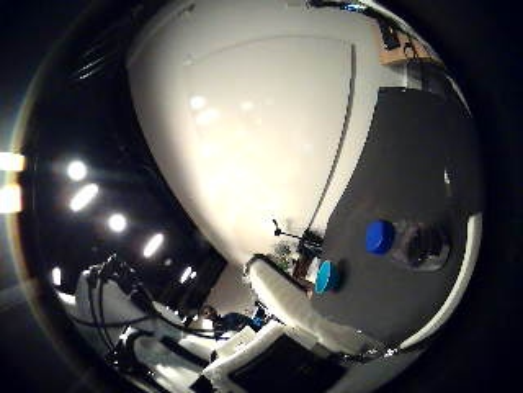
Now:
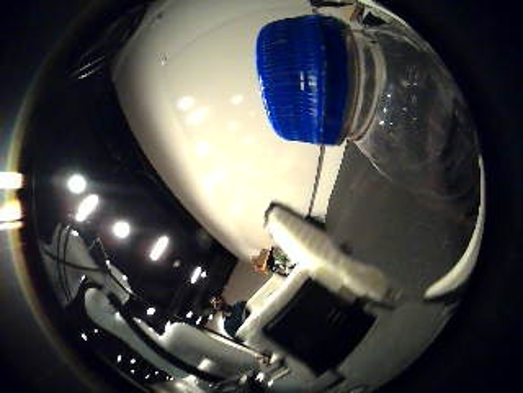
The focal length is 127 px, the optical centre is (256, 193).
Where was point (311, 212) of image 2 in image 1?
[311, 226]
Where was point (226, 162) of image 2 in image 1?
[237, 173]
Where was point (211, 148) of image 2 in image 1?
[225, 157]
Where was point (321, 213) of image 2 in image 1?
[320, 228]
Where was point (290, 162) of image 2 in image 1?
[299, 182]
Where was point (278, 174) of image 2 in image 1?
[286, 190]
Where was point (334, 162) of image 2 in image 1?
[338, 187]
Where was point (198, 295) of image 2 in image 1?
[185, 295]
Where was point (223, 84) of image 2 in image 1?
[249, 100]
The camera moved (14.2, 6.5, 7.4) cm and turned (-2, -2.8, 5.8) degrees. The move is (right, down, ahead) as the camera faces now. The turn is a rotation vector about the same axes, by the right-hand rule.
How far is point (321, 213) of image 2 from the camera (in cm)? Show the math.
Match in image 1: (320, 228)
Lens distortion: too large to triangulate
Depth by eye ≈ 118.2 cm
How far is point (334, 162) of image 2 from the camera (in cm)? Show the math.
Match in image 1: (338, 187)
Lens distortion: too large to triangulate
Depth by eye ≈ 76.4 cm
